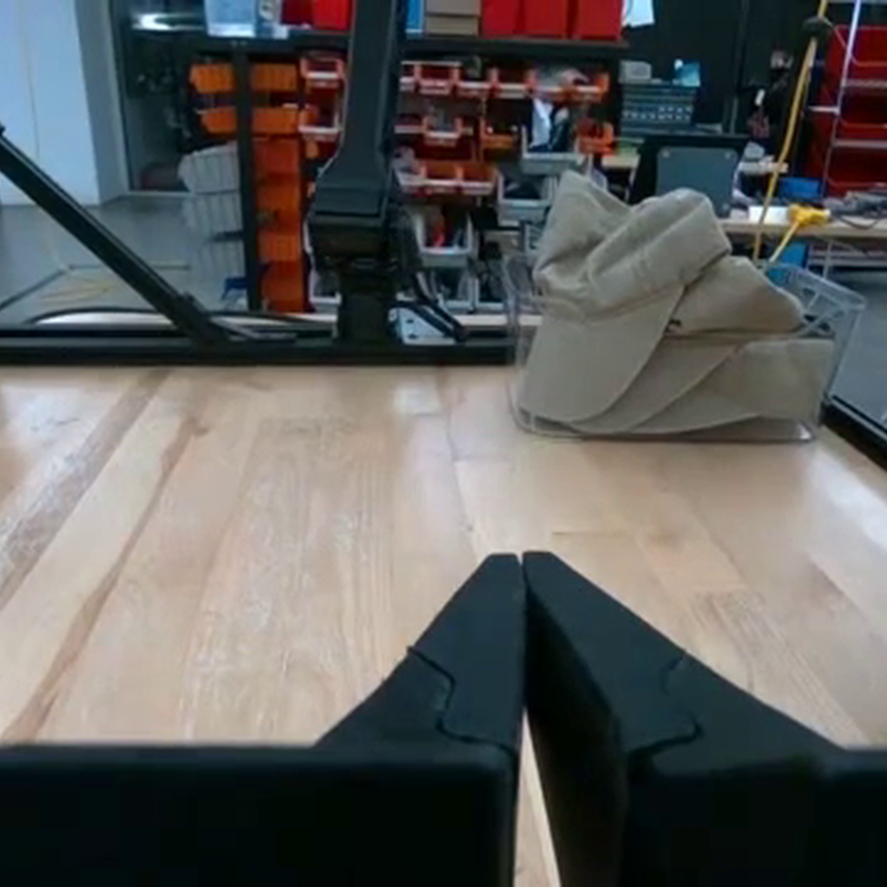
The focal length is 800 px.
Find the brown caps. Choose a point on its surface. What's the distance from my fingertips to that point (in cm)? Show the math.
Where the fingertips would meet: pixel (518, 585), depth: about 10.9 cm
Brown caps: pixel (656, 311), depth: about 55.4 cm
Ahead = object depth - fingertip depth = 55.4 - 10.9 = 44.5 cm
Right of the fingertips: about 13.9 cm
Down from the fingertips: about -11.4 cm
Total distance = sqrt(ahead^2 + right^2 + down^2) = sqrt(44.5^2 + 13.9^2 + (-11.4)^2) = 48.0 cm
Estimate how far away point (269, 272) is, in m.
2.499
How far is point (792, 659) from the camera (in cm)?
36.1
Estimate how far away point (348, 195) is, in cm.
67.5
